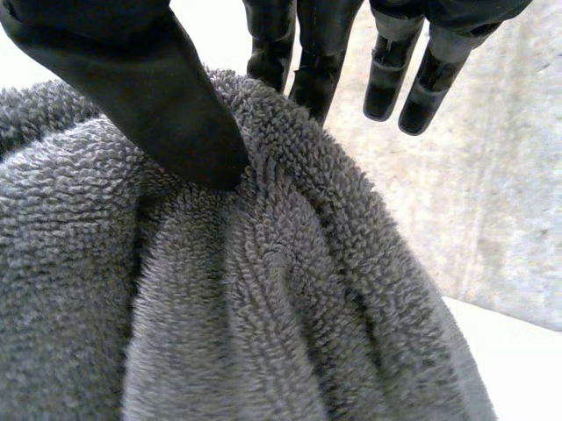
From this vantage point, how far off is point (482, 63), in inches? 23.4 in
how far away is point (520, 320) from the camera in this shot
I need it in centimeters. 56.9 cm
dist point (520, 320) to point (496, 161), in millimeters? 268 mm
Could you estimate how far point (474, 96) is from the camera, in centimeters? 60.5 cm
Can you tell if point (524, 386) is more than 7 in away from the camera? yes
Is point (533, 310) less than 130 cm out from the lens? yes
